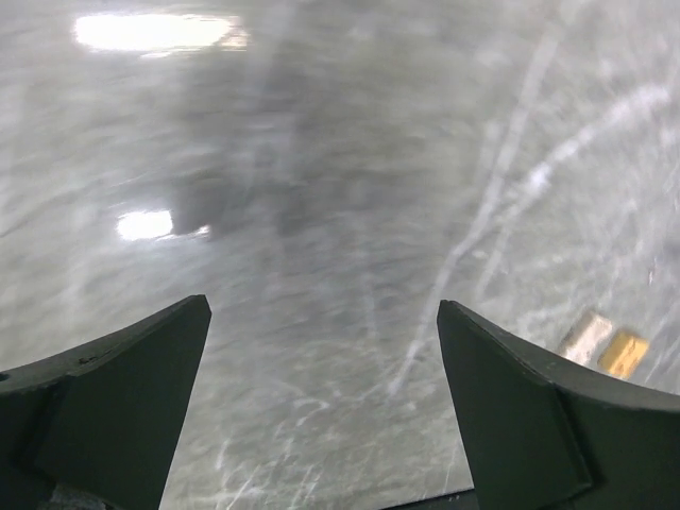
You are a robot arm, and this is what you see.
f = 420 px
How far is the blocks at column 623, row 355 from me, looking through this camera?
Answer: 30.8cm
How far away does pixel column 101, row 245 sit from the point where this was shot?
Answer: 20.2cm
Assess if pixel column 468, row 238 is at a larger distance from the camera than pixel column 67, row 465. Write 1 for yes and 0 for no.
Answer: 1
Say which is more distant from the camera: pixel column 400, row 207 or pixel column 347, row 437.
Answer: pixel column 347, row 437
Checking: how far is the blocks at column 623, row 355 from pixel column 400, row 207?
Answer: 21.9cm
